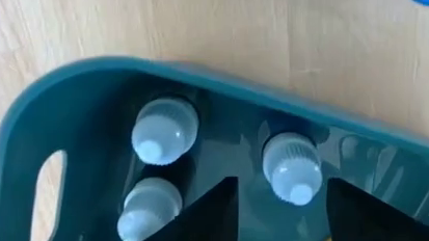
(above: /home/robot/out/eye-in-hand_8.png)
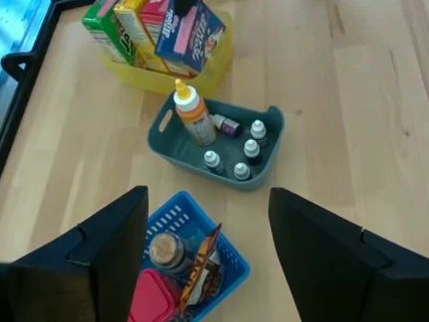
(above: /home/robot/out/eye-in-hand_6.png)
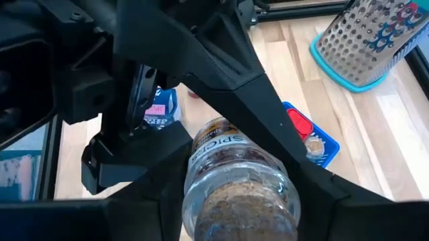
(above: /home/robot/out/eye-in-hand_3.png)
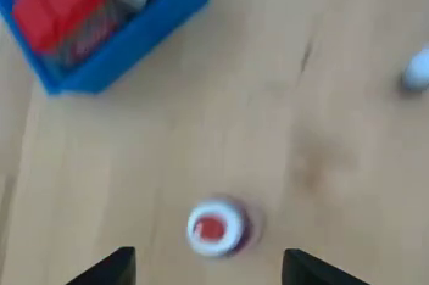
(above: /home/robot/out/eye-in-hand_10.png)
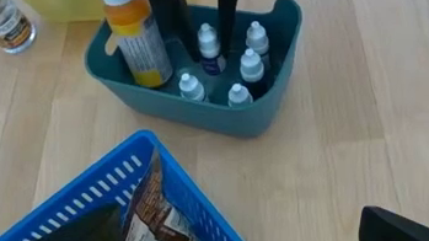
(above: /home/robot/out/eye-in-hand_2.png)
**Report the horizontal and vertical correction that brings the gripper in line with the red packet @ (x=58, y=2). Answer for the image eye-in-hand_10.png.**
8.5 cm left, then 8.7 cm up

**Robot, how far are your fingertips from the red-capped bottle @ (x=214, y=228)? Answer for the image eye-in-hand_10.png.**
9.6 cm

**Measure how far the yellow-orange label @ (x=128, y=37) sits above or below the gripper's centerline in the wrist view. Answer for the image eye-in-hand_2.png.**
3.5 cm up

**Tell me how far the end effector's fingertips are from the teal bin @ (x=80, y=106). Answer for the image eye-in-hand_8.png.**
6.5 cm

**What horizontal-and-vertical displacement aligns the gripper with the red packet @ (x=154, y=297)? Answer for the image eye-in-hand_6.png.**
3.2 cm left, then 17.5 cm down

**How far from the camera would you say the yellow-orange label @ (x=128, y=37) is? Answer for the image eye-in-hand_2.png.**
30.2 cm

